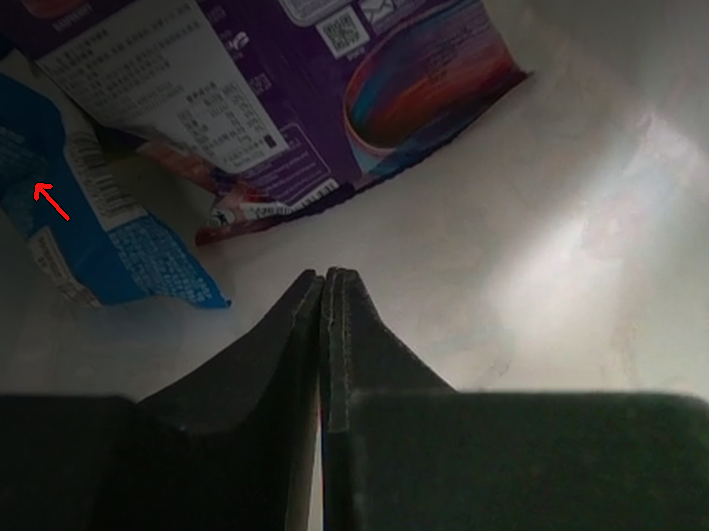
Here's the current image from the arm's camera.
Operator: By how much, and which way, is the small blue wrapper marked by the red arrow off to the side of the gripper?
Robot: From here, 98 mm left.
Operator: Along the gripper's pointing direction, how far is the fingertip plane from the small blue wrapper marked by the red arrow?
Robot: Looks like 61 mm.
